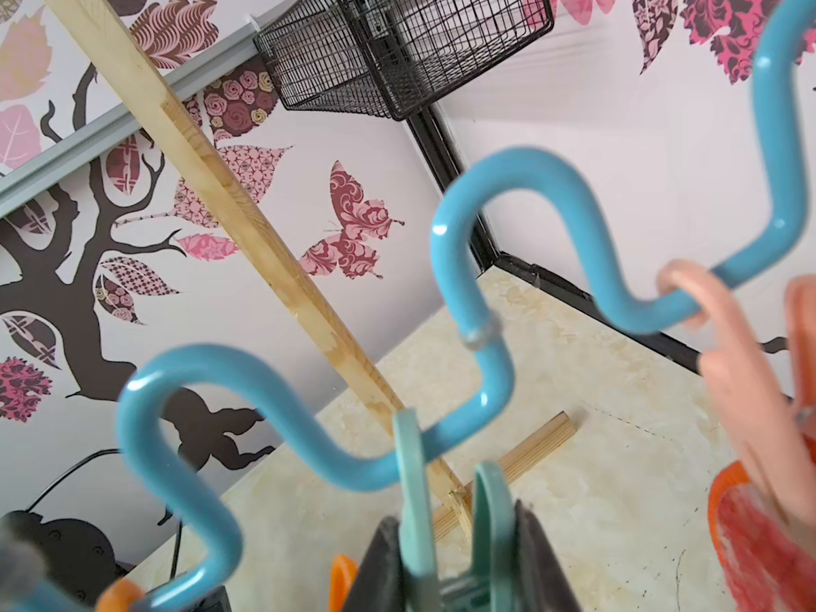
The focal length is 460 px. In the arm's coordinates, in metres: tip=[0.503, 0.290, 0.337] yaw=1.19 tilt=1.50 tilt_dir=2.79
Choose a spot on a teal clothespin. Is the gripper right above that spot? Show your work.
Teal clothespin: pixel (452, 594)
Where the gripper would land: (456, 541)
Error right in the picture ≈ 0.000 m
Error up in the picture ≈ -0.010 m
Picture right, in the arm's axes = (cos(yaw), sin(yaw)) = (cos(1.19), sin(1.19)) = (0.372, 0.928)
Picture up, in the arm's axes = (-sin(yaw), cos(yaw)) = (-0.928, 0.372)
Move = error right × picture right + error up × picture up = 0.000 × (0.372, 0.928) + (-0.010) × (-0.928, 0.372) = (0.009, -0.004) m
New position = tip + move = (0.503, 0.290) + (0.009, -0.004) = (0.512, 0.286) m
Distance to move = √(0.009² + (-0.004)²) = 0.010 m
Lined up (within 0.02 m)? 0.010 < 0.02, so yes
